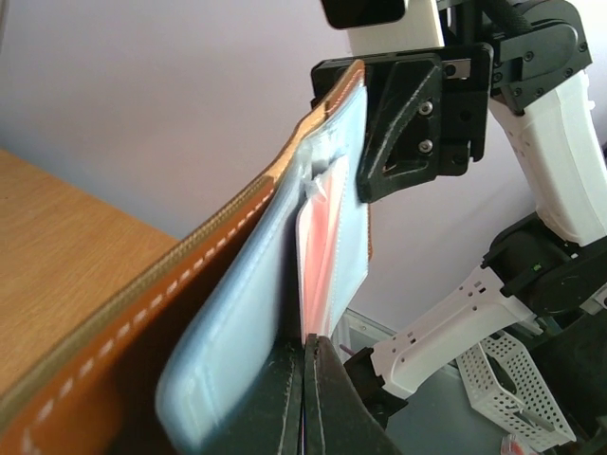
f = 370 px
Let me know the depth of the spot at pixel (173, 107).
64.3 cm
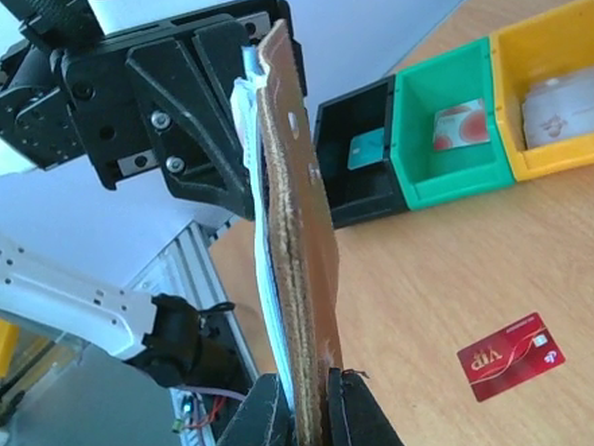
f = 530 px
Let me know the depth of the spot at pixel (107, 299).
55.3 cm
